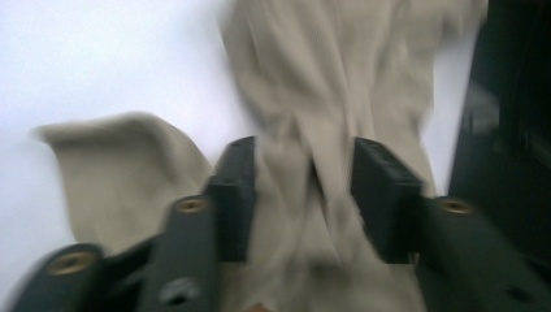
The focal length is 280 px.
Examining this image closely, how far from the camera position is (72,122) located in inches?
5.48

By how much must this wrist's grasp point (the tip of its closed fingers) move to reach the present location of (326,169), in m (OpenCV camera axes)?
(0.022, 0.002, 0.064)

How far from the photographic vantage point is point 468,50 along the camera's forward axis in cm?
29.7

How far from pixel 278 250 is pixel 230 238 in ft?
0.24

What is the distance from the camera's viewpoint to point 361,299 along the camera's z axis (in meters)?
0.14

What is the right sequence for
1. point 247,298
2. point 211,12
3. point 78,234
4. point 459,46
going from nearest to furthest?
1. point 78,234
2. point 247,298
3. point 211,12
4. point 459,46

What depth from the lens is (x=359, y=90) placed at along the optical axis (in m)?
0.22

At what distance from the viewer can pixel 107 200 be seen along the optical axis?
0.400ft

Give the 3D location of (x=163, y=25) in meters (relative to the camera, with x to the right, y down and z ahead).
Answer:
(-0.077, -0.090, 0.193)

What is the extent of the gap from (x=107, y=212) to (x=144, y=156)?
3.2 cm

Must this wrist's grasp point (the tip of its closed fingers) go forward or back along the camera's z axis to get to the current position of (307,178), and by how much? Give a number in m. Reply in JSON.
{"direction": "forward", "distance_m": 0.062}

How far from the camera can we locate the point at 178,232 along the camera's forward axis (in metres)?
0.06

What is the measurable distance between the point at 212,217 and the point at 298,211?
10.2cm

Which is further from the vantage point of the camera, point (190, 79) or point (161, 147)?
point (190, 79)

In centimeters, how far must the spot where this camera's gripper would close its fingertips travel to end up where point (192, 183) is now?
5.5

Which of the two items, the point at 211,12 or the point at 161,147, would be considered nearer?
the point at 161,147

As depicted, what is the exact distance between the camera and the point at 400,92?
0.24 m

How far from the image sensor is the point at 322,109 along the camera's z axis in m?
0.19

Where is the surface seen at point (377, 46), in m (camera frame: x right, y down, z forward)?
(0.088, -0.093, 0.238)

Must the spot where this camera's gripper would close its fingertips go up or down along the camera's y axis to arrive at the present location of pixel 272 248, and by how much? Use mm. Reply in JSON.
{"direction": "down", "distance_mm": 43}

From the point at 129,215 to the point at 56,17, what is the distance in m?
0.14

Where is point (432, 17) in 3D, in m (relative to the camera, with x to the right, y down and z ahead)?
(0.154, -0.135, 0.272)

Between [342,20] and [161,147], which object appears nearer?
[161,147]

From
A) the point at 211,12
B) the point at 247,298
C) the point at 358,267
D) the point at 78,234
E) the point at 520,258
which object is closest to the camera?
the point at 520,258

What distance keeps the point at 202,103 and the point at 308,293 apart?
0.409ft

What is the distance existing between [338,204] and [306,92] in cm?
7.8

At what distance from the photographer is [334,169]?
0.585 ft
